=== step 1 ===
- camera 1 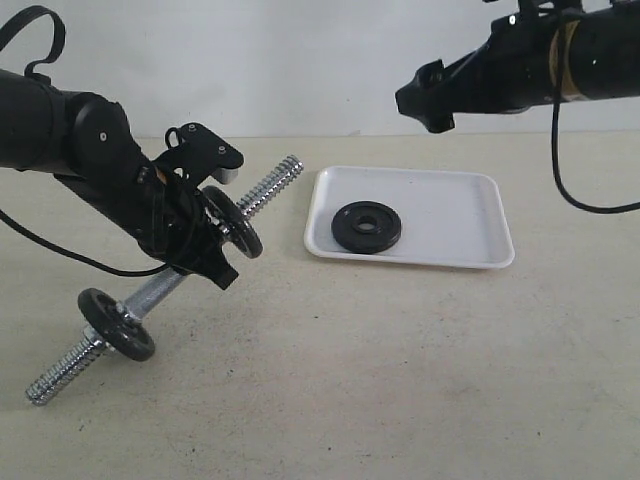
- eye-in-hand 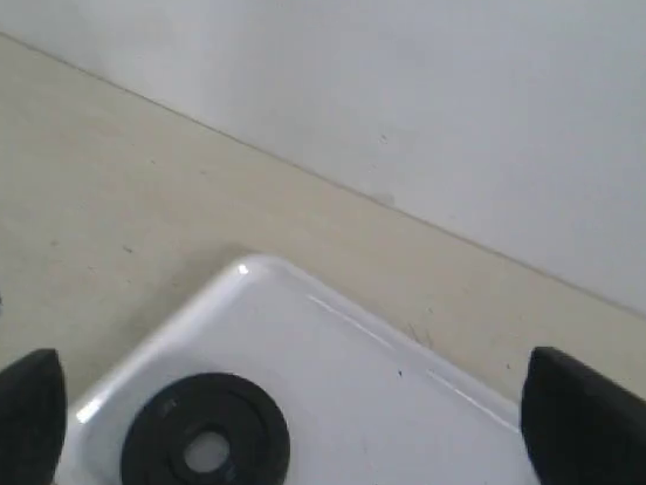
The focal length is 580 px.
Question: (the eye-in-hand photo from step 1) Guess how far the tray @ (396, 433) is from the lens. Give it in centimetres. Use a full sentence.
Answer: Looking through the camera, the tray @ (396, 433) is about 35 centimeters away.

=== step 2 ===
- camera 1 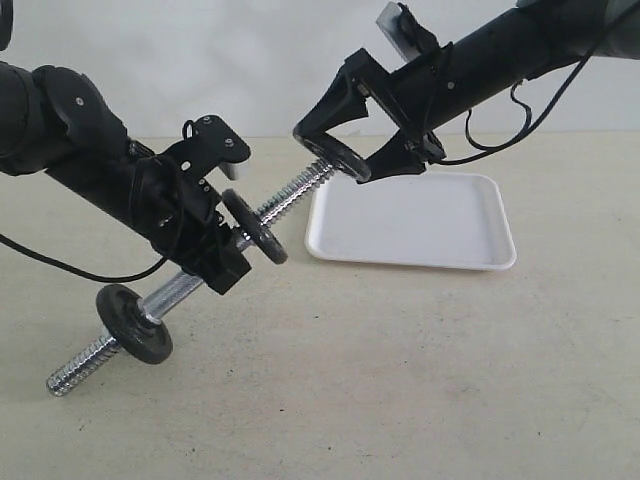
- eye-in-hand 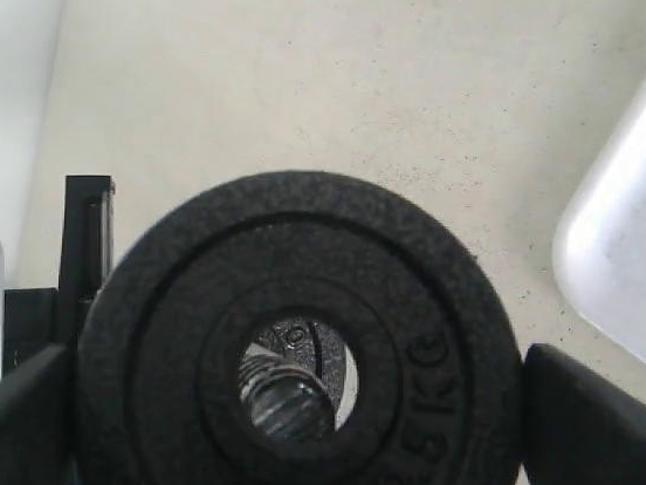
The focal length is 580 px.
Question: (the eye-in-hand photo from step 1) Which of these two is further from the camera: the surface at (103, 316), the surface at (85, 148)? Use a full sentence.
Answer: Ranking the surface at (103, 316) and the surface at (85, 148) by depth, the farther comes out as the surface at (85, 148).

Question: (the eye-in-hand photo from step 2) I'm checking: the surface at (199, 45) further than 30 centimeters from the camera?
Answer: yes

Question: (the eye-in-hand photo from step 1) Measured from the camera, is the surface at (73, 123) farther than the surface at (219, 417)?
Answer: yes

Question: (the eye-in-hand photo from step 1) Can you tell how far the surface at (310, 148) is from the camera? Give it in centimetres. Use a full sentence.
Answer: The camera is separated from the surface at (310, 148) by 50 centimeters.

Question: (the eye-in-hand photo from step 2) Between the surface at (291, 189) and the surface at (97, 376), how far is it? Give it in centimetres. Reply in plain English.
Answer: Straight-line distance, the surface at (97, 376) to the surface at (291, 189): 5 centimeters.

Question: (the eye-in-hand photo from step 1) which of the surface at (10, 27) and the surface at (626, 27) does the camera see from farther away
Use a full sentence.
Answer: Of the two, the surface at (10, 27) and the surface at (626, 27), the farther is the surface at (10, 27).

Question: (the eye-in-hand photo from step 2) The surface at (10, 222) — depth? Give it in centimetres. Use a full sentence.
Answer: The surface at (10, 222) is at a depth of 85 centimeters.

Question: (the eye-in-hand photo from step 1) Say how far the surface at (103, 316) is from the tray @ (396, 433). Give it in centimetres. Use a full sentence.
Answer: distance from the surface at (103, 316) to the tray @ (396, 433) is roughly 21 centimeters

